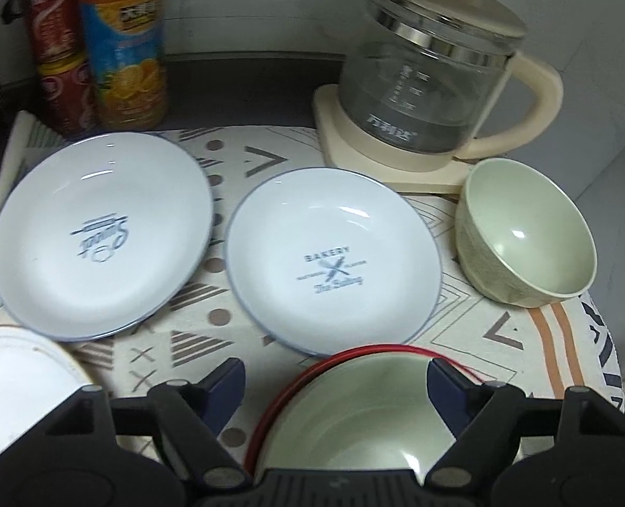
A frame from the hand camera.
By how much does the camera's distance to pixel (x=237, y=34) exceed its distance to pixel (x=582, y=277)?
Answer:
10.1 centimetres
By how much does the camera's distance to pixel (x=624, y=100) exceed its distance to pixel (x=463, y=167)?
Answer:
16.6 centimetres
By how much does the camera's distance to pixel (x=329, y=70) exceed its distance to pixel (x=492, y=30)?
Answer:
19.9 centimetres
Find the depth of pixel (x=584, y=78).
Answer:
51.1 centimetres
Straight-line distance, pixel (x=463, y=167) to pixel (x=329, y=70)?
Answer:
19.9 centimetres
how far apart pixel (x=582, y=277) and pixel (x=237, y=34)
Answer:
44.5 centimetres
